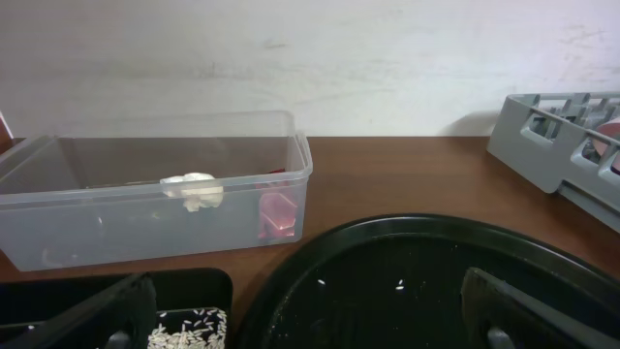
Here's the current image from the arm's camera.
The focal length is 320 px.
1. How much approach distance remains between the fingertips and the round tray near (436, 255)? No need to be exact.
0.20m
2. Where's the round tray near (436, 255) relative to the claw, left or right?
Right
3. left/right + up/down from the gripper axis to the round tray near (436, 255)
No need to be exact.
Right by 0.14m and down by 0.16m
